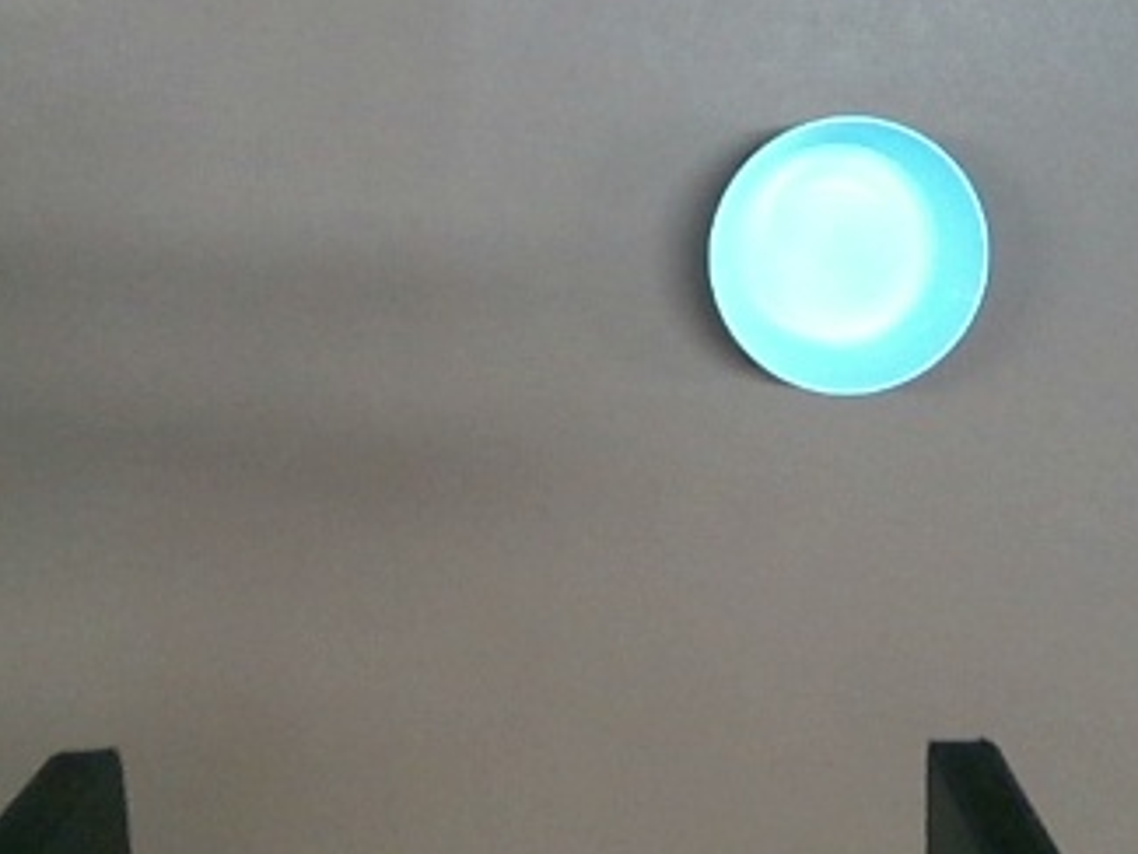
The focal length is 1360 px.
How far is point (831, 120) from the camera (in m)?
0.583
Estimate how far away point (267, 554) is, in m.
0.638
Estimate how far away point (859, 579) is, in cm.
63.6
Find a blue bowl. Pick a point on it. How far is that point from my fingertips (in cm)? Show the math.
Where the fingertips would meet: at (528, 768), depth ≈ 16.4 cm
Blue bowl: at (845, 232), depth ≈ 61.0 cm
Ahead = object depth − fingertip depth = 61.0 − 16.4 = 44.6 cm
Right of the fingertips ≈ 11.3 cm
Down from the fingertips ≈ -7.9 cm
Straight-line distance = √(ahead² + right² + down²) = √(44.6² + 11.3² + (-7.9)²) = 46.7 cm
